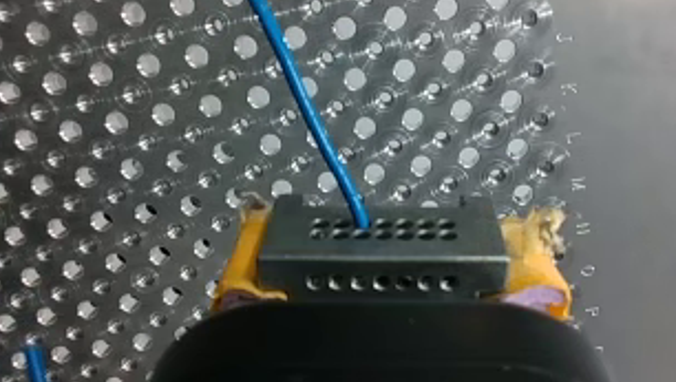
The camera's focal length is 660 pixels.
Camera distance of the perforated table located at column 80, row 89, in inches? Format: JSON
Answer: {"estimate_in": 10.9}
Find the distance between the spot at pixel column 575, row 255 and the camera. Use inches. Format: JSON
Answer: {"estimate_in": 11.1}
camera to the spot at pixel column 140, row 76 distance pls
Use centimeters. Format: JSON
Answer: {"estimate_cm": 27.4}
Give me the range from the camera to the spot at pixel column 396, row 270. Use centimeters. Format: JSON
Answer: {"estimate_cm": 11.4}
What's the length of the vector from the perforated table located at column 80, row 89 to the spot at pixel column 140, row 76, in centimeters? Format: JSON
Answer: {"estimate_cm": 2.6}
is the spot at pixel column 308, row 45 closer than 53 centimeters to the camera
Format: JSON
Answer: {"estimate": true}
